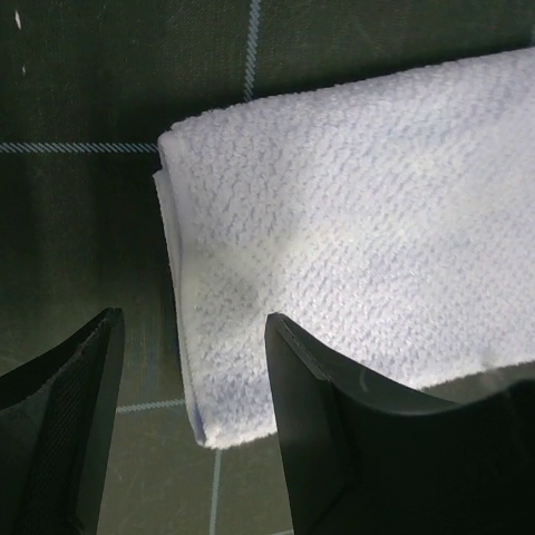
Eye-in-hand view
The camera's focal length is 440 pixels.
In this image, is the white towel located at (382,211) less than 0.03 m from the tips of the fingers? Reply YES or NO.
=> NO
